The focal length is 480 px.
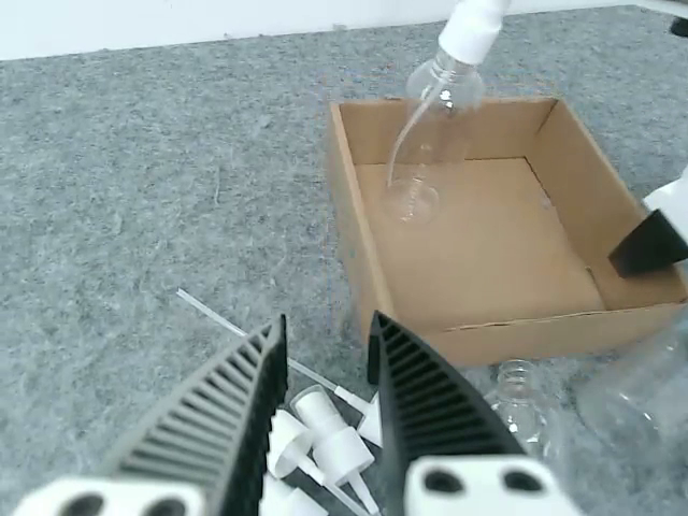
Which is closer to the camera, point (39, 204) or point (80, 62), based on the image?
point (39, 204)

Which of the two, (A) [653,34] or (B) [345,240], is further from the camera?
(A) [653,34]

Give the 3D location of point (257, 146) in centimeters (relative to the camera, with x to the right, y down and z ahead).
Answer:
(-6.9, -9.2, 38.5)

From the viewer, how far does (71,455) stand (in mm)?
263

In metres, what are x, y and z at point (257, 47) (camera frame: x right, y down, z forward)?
(-0.084, -0.208, 0.472)

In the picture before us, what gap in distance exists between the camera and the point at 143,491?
0.248 ft

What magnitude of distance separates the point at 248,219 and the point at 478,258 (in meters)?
0.174

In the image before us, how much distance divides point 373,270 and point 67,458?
0.195 metres

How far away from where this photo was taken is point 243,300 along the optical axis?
1.041 feet

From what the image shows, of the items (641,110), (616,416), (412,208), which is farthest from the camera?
(641,110)

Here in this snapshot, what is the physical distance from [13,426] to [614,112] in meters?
0.538

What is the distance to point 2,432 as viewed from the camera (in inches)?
10.46

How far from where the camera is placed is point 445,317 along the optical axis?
0.339 meters

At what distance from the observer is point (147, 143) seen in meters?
0.379

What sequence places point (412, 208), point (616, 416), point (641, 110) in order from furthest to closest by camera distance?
point (641, 110) > point (412, 208) > point (616, 416)

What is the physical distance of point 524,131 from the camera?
16.08 inches

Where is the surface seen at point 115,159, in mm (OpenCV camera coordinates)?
(-173, -78, 369)

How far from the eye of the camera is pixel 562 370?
1.007 ft

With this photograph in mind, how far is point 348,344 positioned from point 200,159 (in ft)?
0.611

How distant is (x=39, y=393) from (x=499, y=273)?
309 mm

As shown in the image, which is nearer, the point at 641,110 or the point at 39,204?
the point at 39,204

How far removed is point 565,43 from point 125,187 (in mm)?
477

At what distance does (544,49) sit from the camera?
524mm
